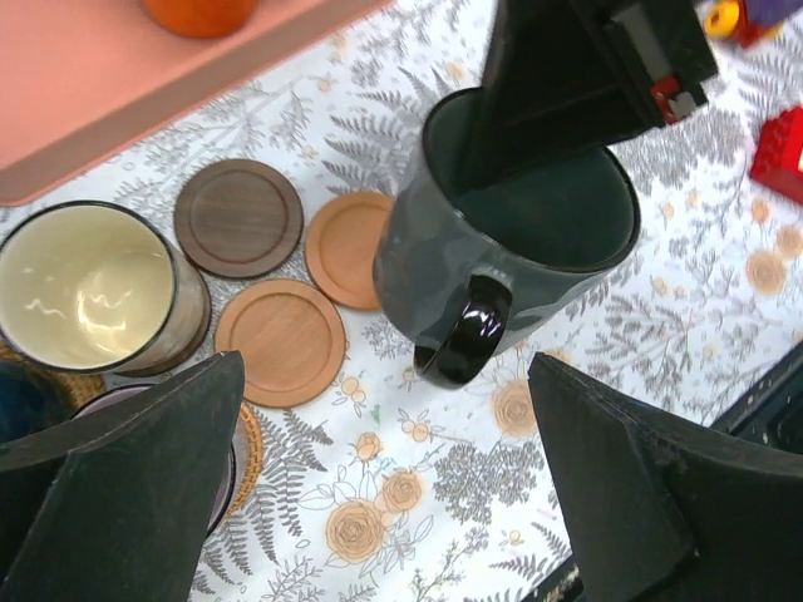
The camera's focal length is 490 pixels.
To bring the cream mug at pixel (102, 297) and the gripper together by moving only the cream mug at pixel (102, 297), which way should it go in the camera view: left or right?
Right.
In the camera image, if the gripper moves a little to the right, is it moving toward or away from the cream mug at pixel (102, 297)?
Away from.
Of the left or right border of the picture, which does the pink tray at pixel (93, 75) sit away from?
Right.
Would nudging the camera leftward bring the pink tray at pixel (93, 75) closer to the middle of the view?
Yes.
